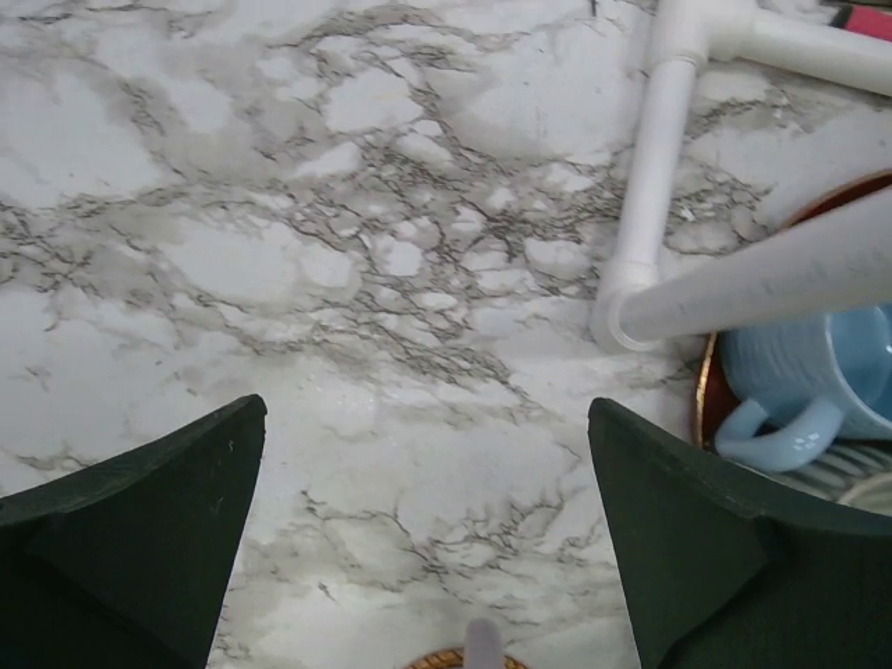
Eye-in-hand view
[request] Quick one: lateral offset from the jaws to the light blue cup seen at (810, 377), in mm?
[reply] right by 169
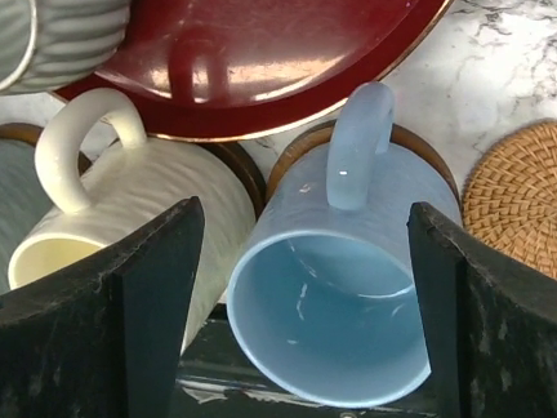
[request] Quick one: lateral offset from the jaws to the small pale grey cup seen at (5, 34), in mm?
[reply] left by 161
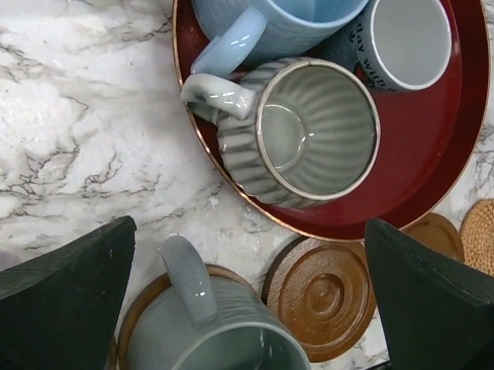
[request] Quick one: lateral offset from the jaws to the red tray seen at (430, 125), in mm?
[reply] right by 165
